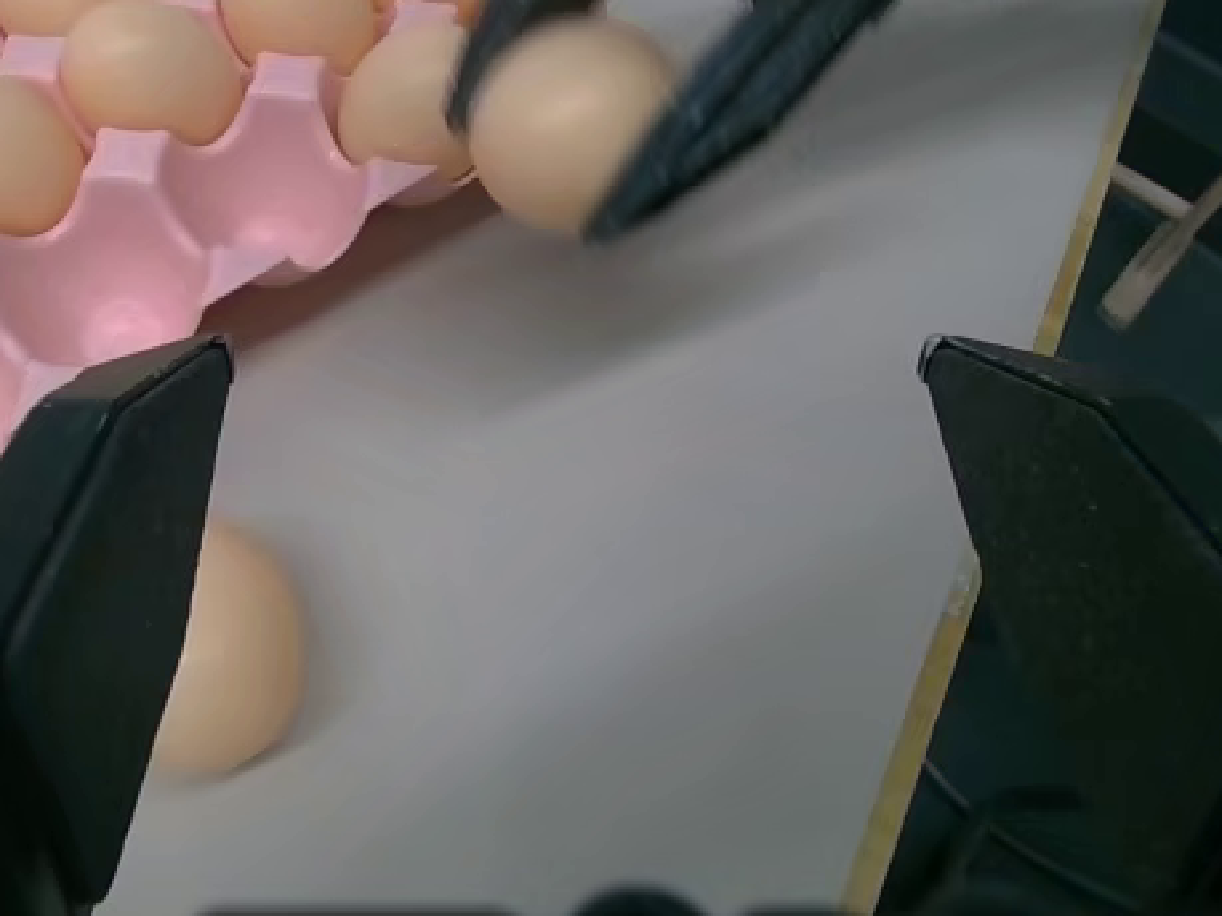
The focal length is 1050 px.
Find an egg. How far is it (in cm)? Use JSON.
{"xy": [565, 107], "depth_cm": 18.5}
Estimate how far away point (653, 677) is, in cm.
21.4
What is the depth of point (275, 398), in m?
0.25
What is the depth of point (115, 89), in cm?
24.3
